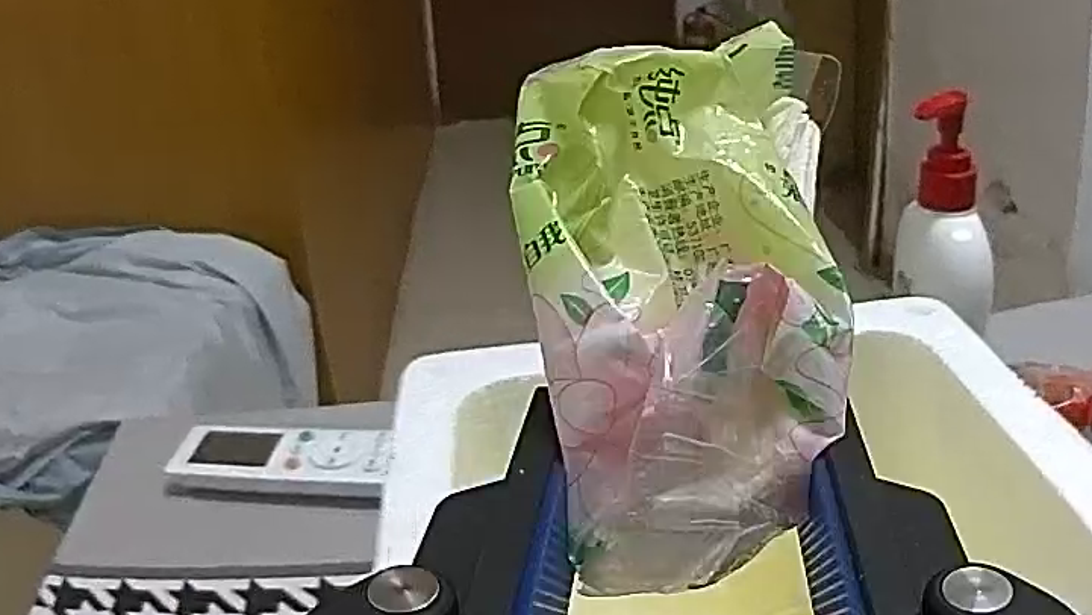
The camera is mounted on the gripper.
* **nearest to cam (the remote seen at (270, 459)|the light blue cloth seen at (68, 337)):** The remote.
* **depth of the green packet seen at (682, 276):** 113 mm.
* **the green packet seen at (682, 276)_width:** 38 mm.
